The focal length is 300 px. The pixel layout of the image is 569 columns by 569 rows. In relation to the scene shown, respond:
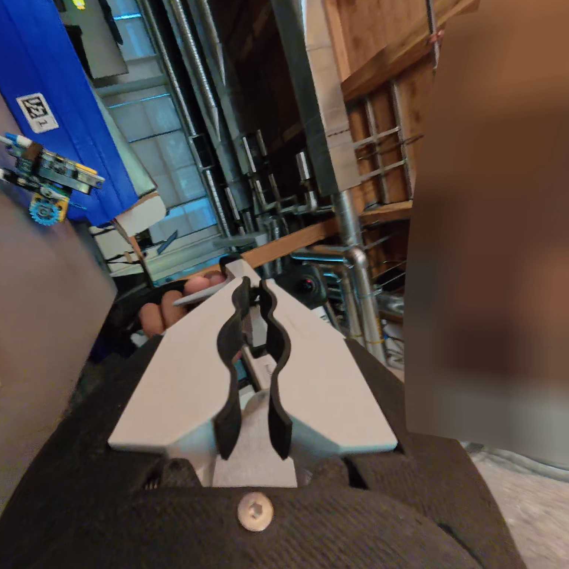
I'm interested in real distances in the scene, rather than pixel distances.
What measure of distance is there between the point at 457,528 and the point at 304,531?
0.027 metres

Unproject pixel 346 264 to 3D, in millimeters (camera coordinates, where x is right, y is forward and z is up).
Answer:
(574, 2951, 162)

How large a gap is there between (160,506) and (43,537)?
0.020 meters

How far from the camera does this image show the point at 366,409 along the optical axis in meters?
0.072

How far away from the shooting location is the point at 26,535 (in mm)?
43

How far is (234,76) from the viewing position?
4.595 meters

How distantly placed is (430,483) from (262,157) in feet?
16.644

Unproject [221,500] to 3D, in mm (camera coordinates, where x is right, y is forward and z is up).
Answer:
(-11, 48, -38)

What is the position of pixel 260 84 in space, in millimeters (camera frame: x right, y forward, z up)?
(-362, 4255, 2643)

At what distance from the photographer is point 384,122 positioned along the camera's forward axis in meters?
3.296

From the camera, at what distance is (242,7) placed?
392.7 centimetres

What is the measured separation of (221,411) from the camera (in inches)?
2.67

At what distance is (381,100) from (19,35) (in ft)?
11.375

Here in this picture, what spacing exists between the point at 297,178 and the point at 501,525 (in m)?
4.523

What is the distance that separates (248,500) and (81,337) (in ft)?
0.795

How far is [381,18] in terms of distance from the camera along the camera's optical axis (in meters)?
2.924

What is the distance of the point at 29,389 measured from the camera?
124 millimetres

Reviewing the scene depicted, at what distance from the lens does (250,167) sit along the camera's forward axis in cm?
473.5
